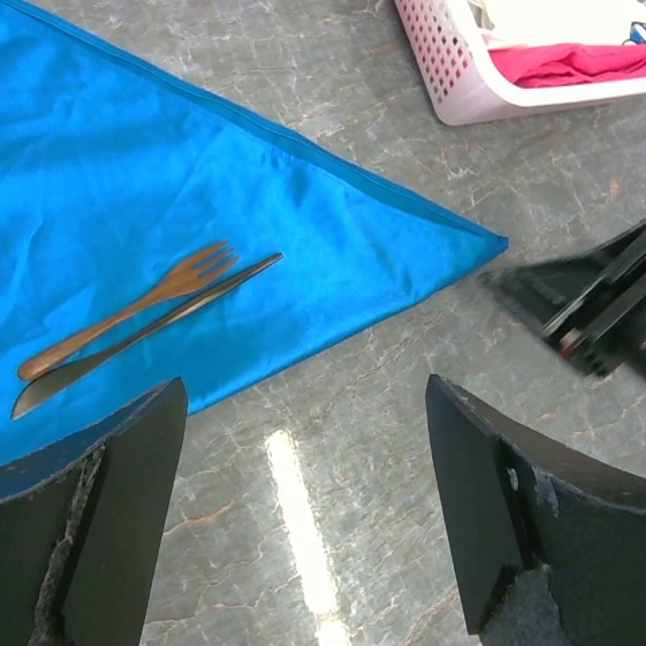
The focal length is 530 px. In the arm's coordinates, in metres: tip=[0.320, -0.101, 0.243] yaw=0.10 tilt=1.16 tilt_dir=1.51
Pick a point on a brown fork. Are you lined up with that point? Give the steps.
Brown fork: pixel (205, 265)
Where the gripper would land if lowered straight down: (194, 431)
Gap right in the picture: about 0.001 m
Gap up in the picture: about 0.119 m
Picture right, in the arm's axes = (cos(yaw), sin(yaw)) = (cos(0.10), sin(0.10)) = (0.995, 0.100)
Picture up, in the arm's axes = (-sin(yaw), cos(yaw)) = (-0.100, 0.995)
Move = gap right * picture right + gap up * picture up = 0.001 * (0.995, 0.100) + 0.119 * (-0.100, 0.995) = (-0.011, 0.119) m
Goal = tip + move = (0.320, -0.101) + (-0.011, 0.119) = (0.309, 0.018) m
Distance to move = sqrt((-0.011)^2 + 0.119^2) = 0.120 m
Lined up (within 0.02 m)? 0.120 >= 0.02, so no
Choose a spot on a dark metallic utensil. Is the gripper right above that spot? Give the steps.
Dark metallic utensil: pixel (62, 377)
Where the gripper would land if lowered straight down: (194, 431)
Gap right in the picture: about -0.086 m
Gap up in the picture: about 0.033 m
Picture right, in the arm's axes = (cos(yaw), sin(yaw)) = (cos(0.10), sin(0.10)) = (0.995, 0.100)
Picture up, in the arm's axes = (-sin(yaw), cos(yaw)) = (-0.100, 0.995)
Move = gap right * picture right + gap up * picture up = -0.086 * (0.995, 0.100) + 0.033 * (-0.100, 0.995) = (-0.089, 0.024) m
Goal = tip + move = (0.320, -0.101) + (-0.089, 0.024) = (0.231, -0.077) m
Distance to move = sqrt((-0.089)^2 + 0.024^2) = 0.092 m
Lined up (within 0.02 m)? 0.092 >= 0.02, so no
